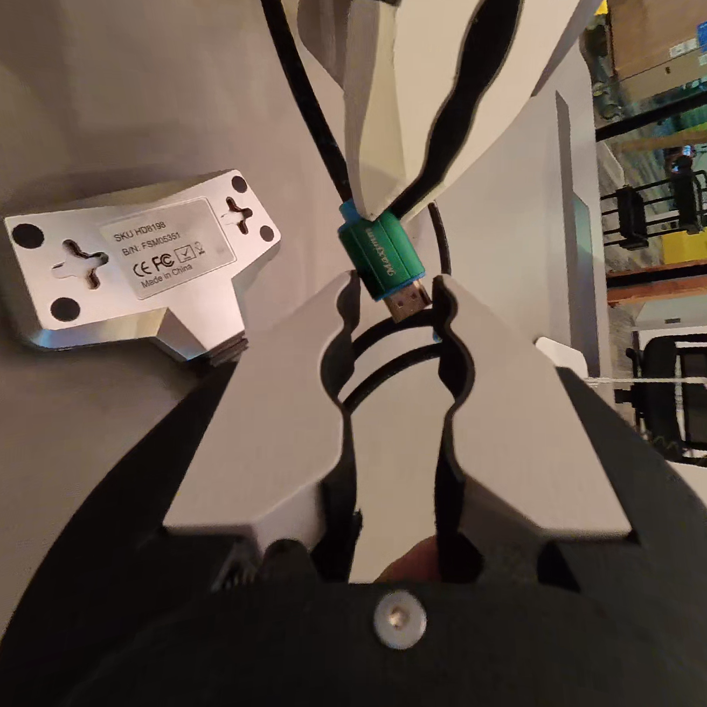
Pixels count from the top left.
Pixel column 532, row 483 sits 0.069 meters from the camera.
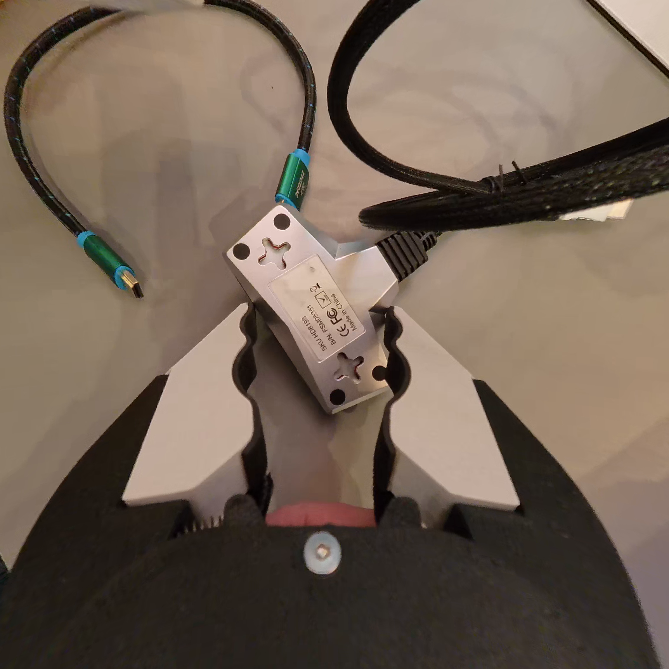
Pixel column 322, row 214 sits 0.179 meters from the camera.
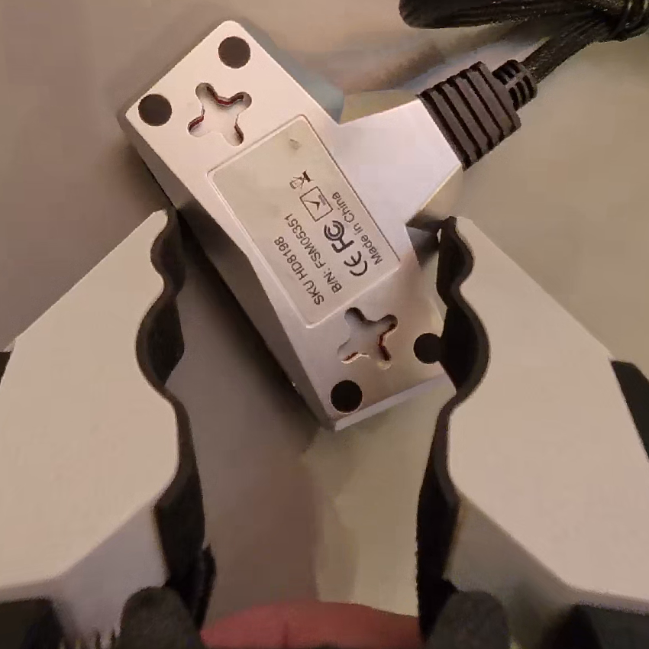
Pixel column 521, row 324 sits 0.100 meters from the camera.
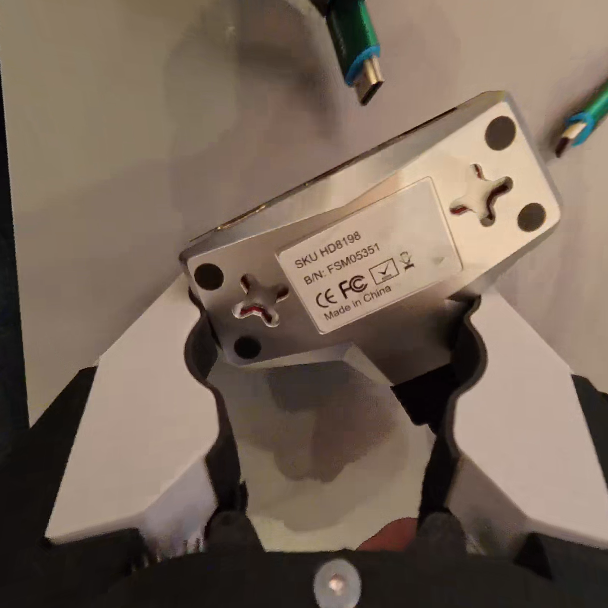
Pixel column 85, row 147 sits 0.167 meters from the camera.
